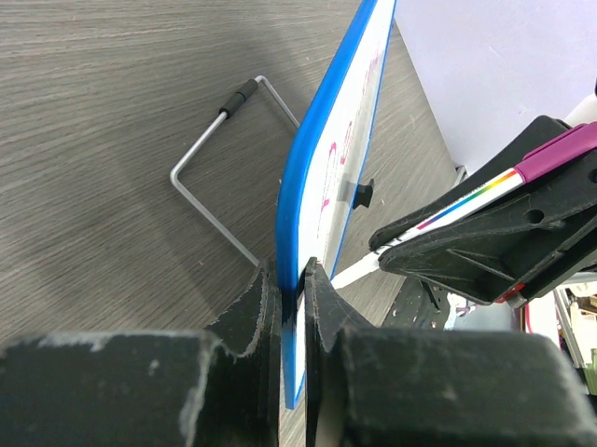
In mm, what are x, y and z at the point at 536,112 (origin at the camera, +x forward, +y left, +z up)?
(655, -429, 205)

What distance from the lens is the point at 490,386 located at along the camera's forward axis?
0.03 meters

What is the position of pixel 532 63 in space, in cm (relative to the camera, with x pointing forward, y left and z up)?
(62.7, -40.3, 28.1)

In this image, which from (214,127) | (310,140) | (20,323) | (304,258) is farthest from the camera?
(214,127)

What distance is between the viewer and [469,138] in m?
0.73

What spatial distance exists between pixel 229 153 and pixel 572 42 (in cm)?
63.0

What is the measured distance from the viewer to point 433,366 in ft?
0.10

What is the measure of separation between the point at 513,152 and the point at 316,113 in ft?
0.50

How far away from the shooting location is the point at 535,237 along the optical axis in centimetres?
20.3

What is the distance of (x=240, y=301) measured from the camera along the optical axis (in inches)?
3.86

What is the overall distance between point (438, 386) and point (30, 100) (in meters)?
0.24

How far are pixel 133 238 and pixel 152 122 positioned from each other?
0.272 ft

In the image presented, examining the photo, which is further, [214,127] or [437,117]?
[437,117]

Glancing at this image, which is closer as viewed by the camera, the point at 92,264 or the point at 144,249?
the point at 92,264

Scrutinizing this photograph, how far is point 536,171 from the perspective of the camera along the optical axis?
189 millimetres

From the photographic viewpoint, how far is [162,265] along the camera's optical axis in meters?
0.23

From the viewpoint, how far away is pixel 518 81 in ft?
2.13

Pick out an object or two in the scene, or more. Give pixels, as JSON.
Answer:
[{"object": "bent wire stand", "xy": [199, 142]}]
